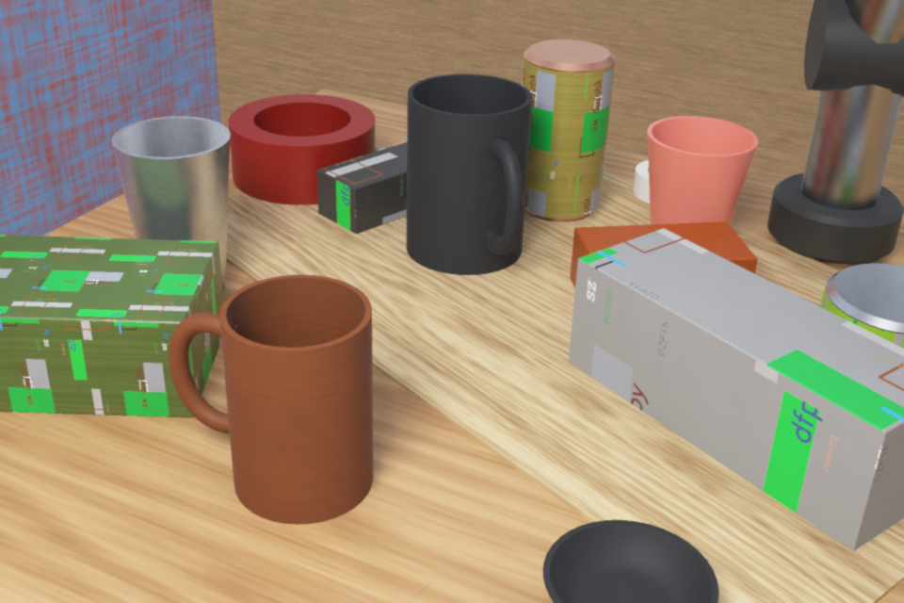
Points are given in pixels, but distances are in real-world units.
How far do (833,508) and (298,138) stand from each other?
481 millimetres

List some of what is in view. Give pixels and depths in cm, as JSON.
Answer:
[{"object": "mug", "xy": [466, 172], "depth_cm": 72.5}]

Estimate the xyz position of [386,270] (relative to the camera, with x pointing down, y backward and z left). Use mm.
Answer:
(-21, -765, 45)

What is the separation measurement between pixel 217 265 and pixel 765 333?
0.317 meters

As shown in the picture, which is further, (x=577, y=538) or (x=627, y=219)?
(x=627, y=219)

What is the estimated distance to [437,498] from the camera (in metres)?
0.562

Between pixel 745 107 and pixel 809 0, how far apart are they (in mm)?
1446

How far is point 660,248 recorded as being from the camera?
25.51 inches

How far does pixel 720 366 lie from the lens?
568mm

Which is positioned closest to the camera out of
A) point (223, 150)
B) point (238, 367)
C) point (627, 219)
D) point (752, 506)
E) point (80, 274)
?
point (238, 367)

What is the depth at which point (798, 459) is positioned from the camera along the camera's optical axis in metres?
0.544

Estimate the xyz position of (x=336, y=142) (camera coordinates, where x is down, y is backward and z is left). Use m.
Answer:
(-0.119, -0.836, 0.086)

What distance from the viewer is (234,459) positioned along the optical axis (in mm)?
548

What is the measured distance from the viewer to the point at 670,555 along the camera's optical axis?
1.669ft

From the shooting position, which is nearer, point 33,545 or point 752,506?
point 33,545

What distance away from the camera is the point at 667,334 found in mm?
594

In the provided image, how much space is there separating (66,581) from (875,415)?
37.4 centimetres

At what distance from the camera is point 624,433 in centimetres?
61.0
